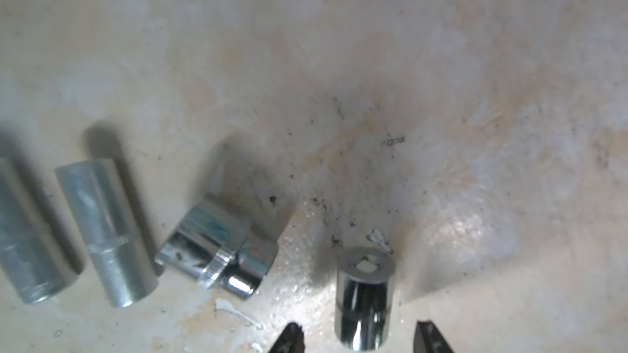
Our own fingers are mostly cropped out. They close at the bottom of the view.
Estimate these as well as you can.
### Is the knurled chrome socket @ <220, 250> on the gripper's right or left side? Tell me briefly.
I'm going with left.

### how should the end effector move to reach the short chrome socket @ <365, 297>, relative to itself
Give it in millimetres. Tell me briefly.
Shift 4 mm right, 17 mm up and 1 mm forward.

